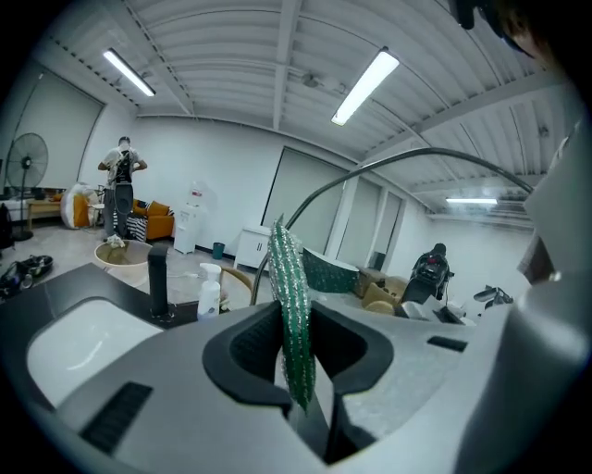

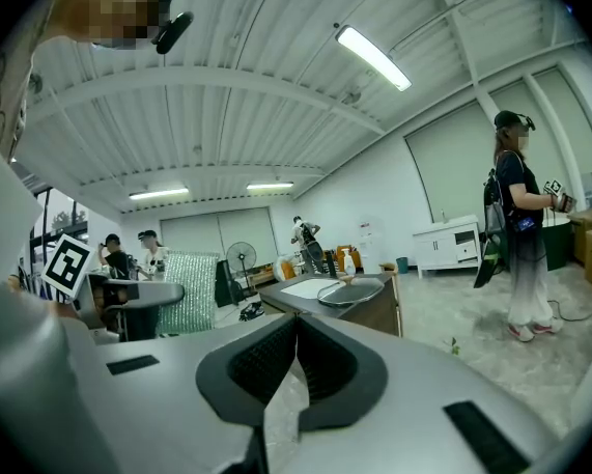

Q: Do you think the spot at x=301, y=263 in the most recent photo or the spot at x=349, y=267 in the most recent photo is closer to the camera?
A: The spot at x=349, y=267 in the most recent photo is closest.
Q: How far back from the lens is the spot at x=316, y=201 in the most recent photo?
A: Its depth is about 15.5 feet.
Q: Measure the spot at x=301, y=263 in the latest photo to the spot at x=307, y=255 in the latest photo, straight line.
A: That's roughly 3.7 feet.
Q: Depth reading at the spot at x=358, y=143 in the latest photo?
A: It's roughly 9.7 feet from the lens.
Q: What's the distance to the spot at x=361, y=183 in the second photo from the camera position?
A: 10.9 feet.
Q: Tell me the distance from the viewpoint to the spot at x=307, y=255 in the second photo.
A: Approximately 11.4 feet.
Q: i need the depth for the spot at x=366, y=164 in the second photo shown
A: The depth is 10.3 feet.
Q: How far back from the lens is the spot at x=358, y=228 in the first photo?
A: I'd say 10.4 feet.
